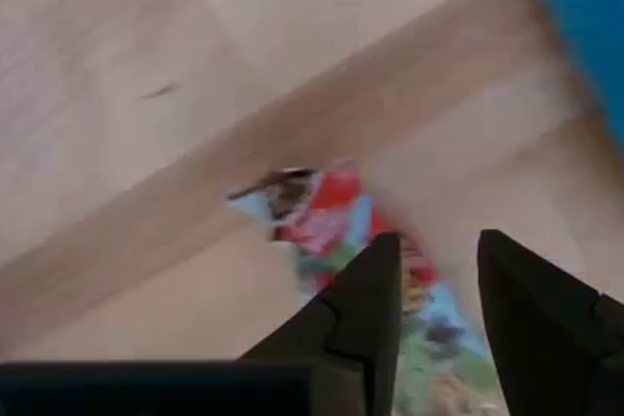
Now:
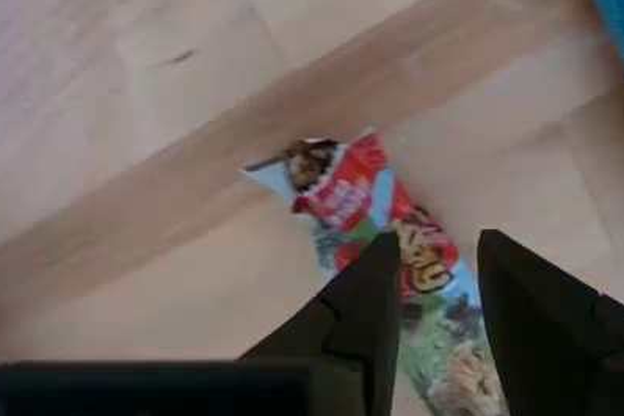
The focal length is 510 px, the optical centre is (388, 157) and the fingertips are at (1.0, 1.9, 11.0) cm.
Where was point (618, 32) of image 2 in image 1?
[583, 59]
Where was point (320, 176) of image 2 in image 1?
[298, 204]
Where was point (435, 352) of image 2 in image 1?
[415, 373]
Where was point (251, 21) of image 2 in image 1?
[230, 55]
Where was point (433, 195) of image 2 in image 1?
[409, 219]
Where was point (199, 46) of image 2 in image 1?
[180, 80]
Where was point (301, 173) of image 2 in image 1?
[280, 202]
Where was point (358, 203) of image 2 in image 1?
[335, 229]
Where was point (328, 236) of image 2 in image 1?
[307, 262]
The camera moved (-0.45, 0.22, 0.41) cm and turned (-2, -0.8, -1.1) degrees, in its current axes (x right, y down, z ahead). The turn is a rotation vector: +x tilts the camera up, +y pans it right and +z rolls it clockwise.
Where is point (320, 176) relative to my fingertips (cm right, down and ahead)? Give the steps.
Match in image 1: (298, 204)
Lens distortion: small
With the camera's turn undone = (298, 204) rotated by (2, 0.8, 1.1) degrees = (305, 184)
Shift in x = 305 − 320 = -15 px
Pixels from centre = 305 − 388 = -83 px
Depth = (focal length × move right − pixels from centre × move ahead) ÷ shift = (510 × (-0.45) − (-83) × 0.41) ÷ (-15) = (-229.5 − (-34.03)) ÷ (-15) = -195.47 ÷ (-15) = 13.0 cm
Right of the camera = (x − centre x) × depth ÷ focal length = (320 − 388) × 13.0 ÷ 510 = -1.7 cm
Down from the camera = (y − centre y) × depth ÷ focal length = (176 − 157) × 13.0 ÷ 510 = 0.5 cm
Offset = (right, down, depth) − fingertips = (-1.7, 0.5, 13.0) − (1.0, 1.9, 11.0) = (-2.7, -1.4, 2.0) cm
Would closing now pinch that exact spot? no
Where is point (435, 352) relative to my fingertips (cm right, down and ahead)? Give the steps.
Match in image 1: (415, 373)
Lens distortion: small
With the camera's turn undone = (415, 373) rotated by (2, 0.8, 1.1) degrees = (418, 353)
Shift in x = 418 − 435 = -17 px
Pixels from centre = 418 − 388 = 30 px
Depth = (focal length × move right − pixels from centre × move ahead) ÷ shift = (510 × (-0.45) − 30 × 0.41) ÷ (-17) = (-229.5 − 12.3) ÷ (-17) = -241.8 ÷ (-17) = 14.2 cm
Right of the camera = (x − centre x) × depth ÷ focal length = (435 − 388) × 14.2 ÷ 510 = 1.3 cm
Down from the camera = (y − centre y) × depth ÷ focal length = (352 − 157) × 14.2 ÷ 510 = 5.4 cm
Offset = (right, down, depth) − fingertips = (1.3, 5.4, 14.2) − (1.0, 1.9, 11.0) = (0.3, 3.5, 3.2) cm
Would closing now pinch that exact spot? no
